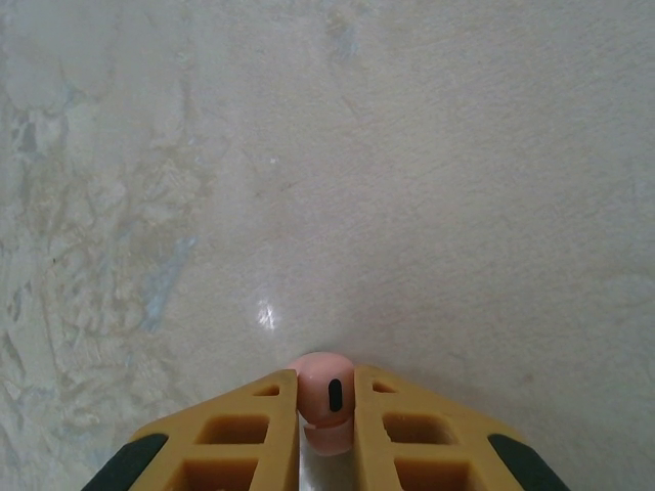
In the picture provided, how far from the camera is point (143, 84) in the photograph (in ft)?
0.551

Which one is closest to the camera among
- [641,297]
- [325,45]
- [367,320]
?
[641,297]

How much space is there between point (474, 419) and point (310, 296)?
54mm

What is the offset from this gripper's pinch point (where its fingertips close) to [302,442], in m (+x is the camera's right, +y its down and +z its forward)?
(-0.006, 0.016, 0.006)

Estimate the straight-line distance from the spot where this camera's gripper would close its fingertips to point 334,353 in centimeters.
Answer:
0.8

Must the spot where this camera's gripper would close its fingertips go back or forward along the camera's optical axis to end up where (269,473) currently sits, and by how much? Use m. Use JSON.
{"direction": "back", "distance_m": 0.039}

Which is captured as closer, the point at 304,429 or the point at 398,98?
the point at 304,429

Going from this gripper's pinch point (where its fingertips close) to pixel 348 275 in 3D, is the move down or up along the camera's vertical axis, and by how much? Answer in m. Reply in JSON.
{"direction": "up", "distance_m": 0.025}

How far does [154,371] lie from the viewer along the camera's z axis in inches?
4.99

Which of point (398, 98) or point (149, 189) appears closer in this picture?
point (398, 98)

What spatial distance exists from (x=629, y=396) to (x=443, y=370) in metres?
0.035

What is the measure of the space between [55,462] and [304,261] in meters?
0.111

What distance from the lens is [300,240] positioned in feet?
0.383

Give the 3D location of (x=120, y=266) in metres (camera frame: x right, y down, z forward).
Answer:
(-0.074, 0.009, 0.146)

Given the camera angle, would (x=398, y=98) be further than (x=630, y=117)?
Yes

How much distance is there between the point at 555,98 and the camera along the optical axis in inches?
3.84

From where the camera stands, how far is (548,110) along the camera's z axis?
0.320 ft

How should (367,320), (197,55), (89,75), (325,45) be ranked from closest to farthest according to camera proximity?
(367,320) < (325,45) < (197,55) < (89,75)

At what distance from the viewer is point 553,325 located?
0.086 m

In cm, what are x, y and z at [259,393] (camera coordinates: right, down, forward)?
(-1.3, 3.0, 8.0)

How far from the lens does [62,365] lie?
0.475 ft

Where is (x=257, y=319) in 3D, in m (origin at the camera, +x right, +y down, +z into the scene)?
(-0.019, 0.022, 0.116)

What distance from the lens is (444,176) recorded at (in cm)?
10.4

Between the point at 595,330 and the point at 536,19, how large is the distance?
8.0 cm

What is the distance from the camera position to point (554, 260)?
0.089m

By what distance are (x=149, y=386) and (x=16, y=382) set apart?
6.9cm

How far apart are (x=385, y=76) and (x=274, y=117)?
0.038 m
